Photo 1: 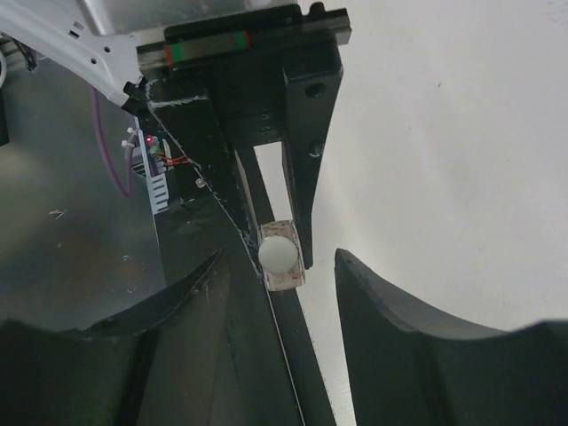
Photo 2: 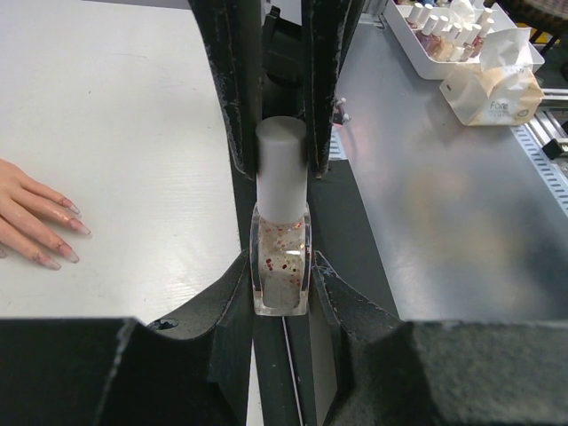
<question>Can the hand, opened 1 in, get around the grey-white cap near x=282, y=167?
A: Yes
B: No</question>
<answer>A</answer>
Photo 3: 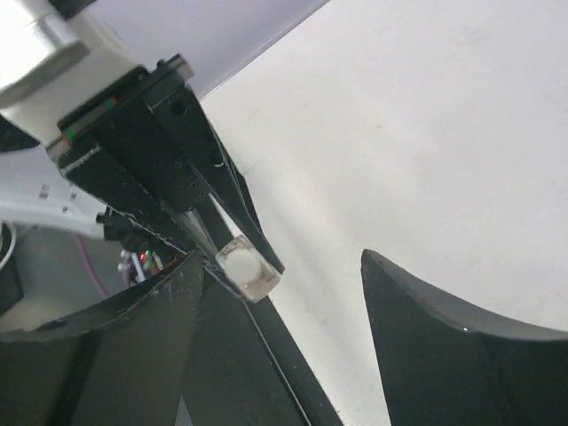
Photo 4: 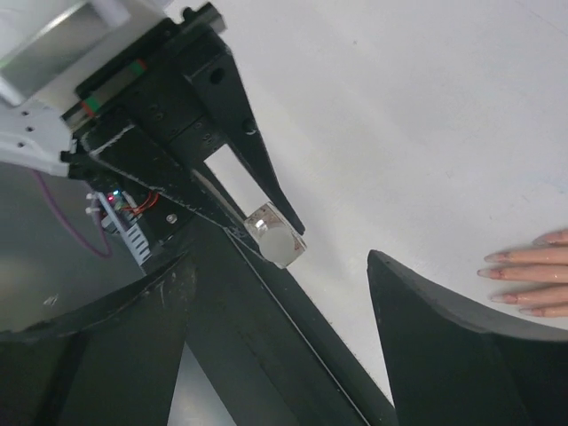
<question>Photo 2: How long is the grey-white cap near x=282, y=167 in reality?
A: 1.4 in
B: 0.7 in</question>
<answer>A</answer>
